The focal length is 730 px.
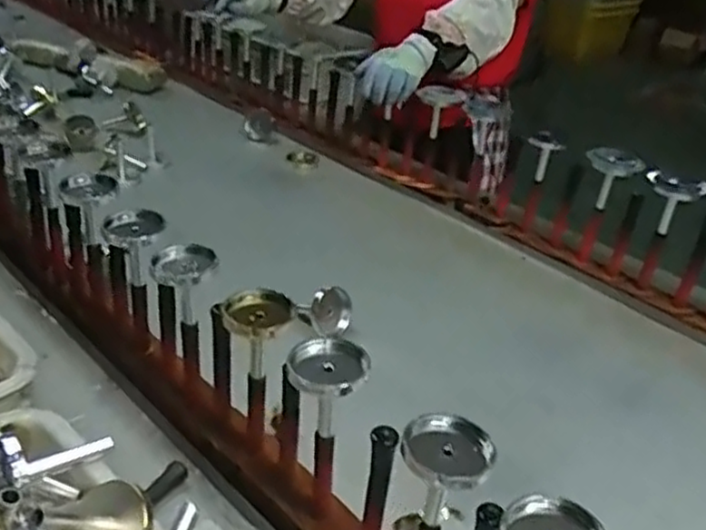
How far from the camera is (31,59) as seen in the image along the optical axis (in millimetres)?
2126

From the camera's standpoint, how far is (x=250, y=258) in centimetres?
129.2

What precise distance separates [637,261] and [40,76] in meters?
1.762

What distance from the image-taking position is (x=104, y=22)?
2.531 m

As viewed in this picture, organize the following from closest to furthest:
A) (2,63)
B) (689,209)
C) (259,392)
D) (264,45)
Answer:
(259,392) → (689,209) → (264,45) → (2,63)

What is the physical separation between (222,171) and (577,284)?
74.7 cm

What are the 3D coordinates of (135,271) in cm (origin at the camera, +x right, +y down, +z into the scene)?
(-24.0, 0.8, 80.3)

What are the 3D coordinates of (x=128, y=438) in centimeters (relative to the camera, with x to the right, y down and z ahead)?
(-23.5, 18.2, 76.3)

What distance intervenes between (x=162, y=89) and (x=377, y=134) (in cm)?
82.6

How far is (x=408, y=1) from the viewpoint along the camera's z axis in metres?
1.803

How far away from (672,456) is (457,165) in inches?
25.43

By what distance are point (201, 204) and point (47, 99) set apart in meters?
0.656

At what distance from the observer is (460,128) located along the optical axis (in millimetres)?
1273

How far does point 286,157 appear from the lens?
58.10 inches

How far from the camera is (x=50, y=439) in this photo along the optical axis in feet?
1.885

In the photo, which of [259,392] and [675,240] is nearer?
[259,392]

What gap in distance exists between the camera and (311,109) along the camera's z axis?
1596mm

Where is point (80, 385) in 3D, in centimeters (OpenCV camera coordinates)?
(-31.5, 13.9, 84.2)

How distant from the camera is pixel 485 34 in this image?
1403mm

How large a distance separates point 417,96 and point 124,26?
161.9cm

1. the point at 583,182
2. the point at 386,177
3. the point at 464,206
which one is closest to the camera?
the point at 583,182

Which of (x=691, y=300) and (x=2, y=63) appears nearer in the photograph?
(x=691, y=300)

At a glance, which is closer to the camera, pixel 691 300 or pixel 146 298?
pixel 146 298
